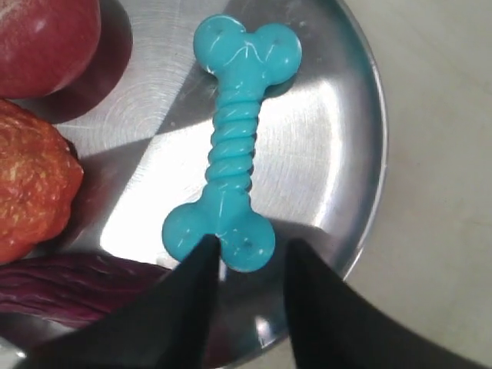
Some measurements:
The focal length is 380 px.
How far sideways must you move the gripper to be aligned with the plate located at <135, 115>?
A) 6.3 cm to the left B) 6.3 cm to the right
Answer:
A)
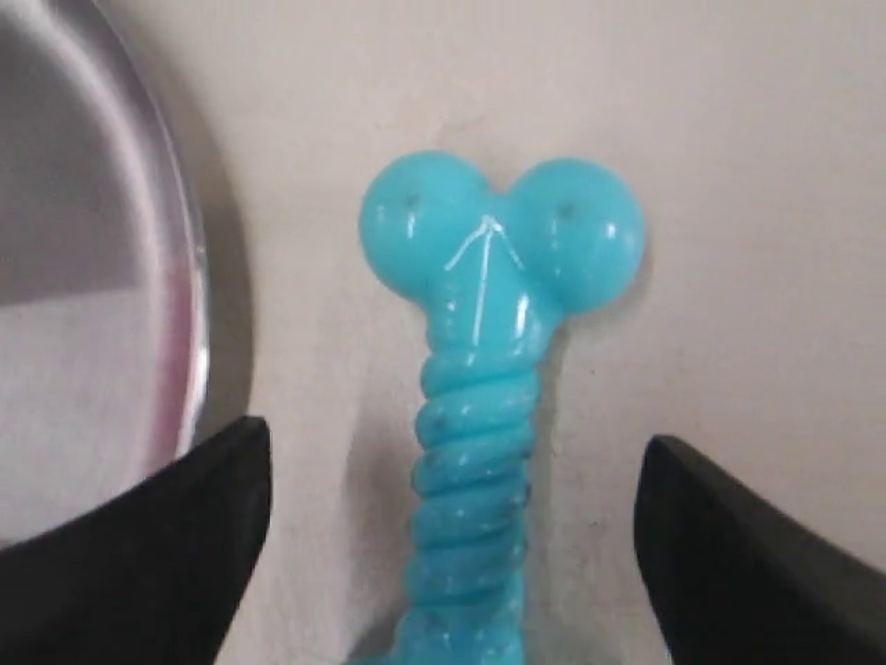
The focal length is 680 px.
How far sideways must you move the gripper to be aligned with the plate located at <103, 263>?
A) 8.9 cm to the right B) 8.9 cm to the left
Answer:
B)
